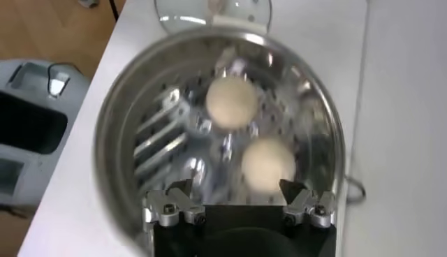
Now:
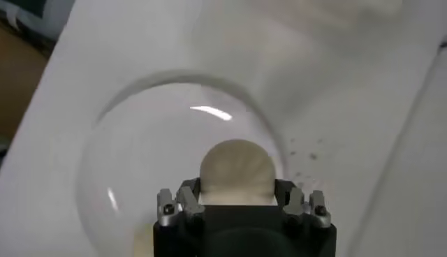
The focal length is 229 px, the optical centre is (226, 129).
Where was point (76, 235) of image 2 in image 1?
out of view
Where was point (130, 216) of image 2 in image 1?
out of view
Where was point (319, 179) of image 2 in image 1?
out of view
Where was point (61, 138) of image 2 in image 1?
out of view
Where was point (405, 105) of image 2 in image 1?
[341, 234]
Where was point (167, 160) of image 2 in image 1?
out of view
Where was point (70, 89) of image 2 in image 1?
out of view
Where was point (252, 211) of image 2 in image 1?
on the gripper
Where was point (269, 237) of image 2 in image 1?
on the gripper
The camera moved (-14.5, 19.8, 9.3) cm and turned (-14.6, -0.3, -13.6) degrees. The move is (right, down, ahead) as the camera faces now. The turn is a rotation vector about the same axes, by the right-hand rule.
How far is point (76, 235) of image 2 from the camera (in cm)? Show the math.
In image 1: out of view, so can't triangulate
Estimated depth ≈ 36.6 cm
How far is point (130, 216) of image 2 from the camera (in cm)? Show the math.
In image 1: out of view, so can't triangulate
Estimated depth ≈ 37.7 cm
